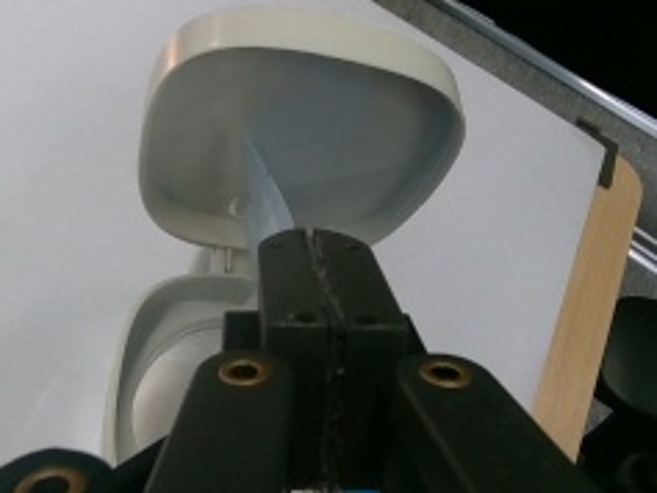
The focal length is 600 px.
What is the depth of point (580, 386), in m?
0.343
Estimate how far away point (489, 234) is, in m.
0.351
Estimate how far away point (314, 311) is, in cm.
9.1
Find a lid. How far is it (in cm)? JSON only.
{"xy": [300, 92], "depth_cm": 13.3}
